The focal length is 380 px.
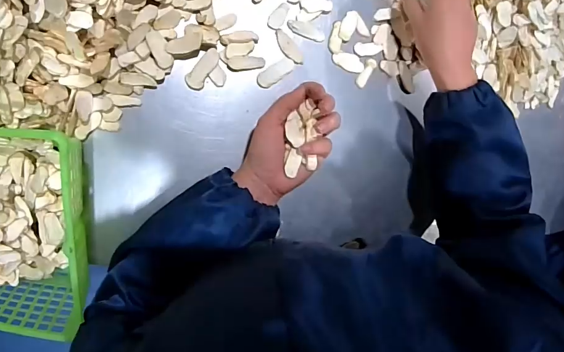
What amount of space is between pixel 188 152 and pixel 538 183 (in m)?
0.56

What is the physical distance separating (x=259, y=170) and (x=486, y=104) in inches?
9.72

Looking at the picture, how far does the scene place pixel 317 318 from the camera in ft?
0.80

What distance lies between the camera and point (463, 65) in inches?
13.98

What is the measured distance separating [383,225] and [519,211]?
0.580ft

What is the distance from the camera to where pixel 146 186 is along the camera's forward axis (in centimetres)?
40.5

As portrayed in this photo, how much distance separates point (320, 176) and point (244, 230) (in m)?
0.12

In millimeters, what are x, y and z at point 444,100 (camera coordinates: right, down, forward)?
(169, -74, 362)

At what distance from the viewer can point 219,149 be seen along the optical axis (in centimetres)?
41.3

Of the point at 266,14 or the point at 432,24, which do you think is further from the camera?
the point at 266,14

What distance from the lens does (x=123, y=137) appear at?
392 millimetres

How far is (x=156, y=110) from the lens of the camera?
0.39 m

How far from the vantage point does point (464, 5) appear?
1.134ft

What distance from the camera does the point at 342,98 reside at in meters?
0.44

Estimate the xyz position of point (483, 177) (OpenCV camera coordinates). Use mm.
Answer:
(211, 7, 359)

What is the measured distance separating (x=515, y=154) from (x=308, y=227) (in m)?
0.25

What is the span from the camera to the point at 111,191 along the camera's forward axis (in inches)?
15.72

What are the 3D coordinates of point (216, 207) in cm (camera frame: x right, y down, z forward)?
(-6.3, 3.1, 36.6)

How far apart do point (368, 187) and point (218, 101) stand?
0.683 feet
